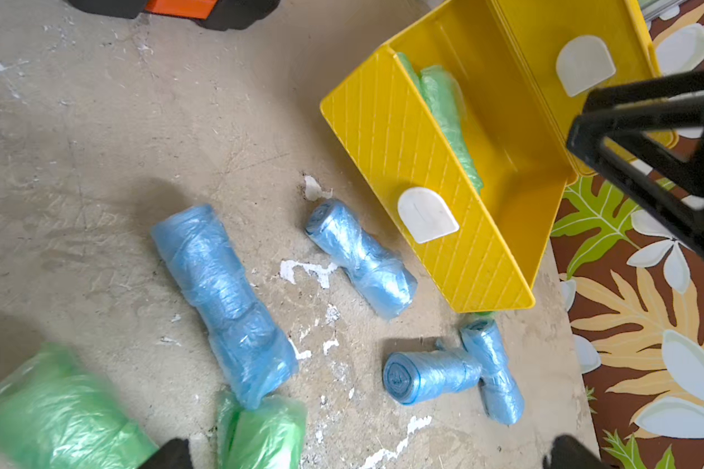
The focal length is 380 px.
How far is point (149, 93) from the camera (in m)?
0.24
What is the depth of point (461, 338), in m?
0.41
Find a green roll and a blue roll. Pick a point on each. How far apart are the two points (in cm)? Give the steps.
Green roll: pixel (262, 437), depth ≈ 20.3 cm
Blue roll: pixel (247, 339), depth ≈ 20.8 cm
Gap in the image plane ≈ 4.9 cm
Depth gap = 20.8 − 20.3 = 0.5 cm
Straight-line distance = √(gap in the image plane² + depth gap²) = √(4.9² + 0.5²) = 4.9 cm
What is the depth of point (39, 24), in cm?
20.3
